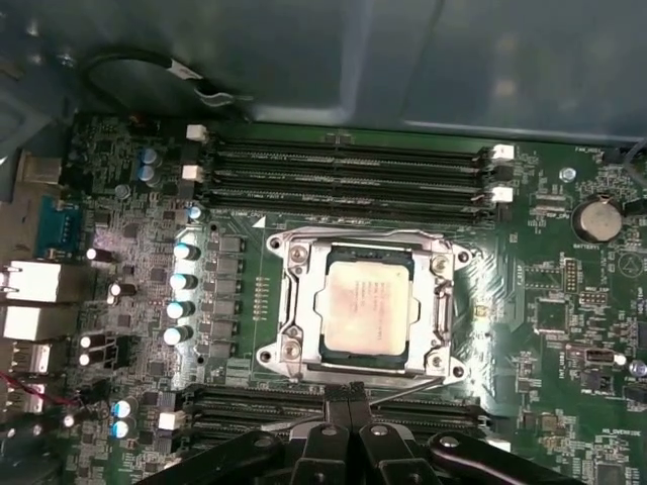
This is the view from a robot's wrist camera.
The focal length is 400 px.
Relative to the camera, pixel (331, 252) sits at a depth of 20 cm.
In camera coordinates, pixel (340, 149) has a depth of 20 cm.
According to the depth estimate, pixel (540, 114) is 18 cm from the camera.
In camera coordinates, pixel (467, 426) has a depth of 19 cm.
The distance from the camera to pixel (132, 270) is 20 cm.
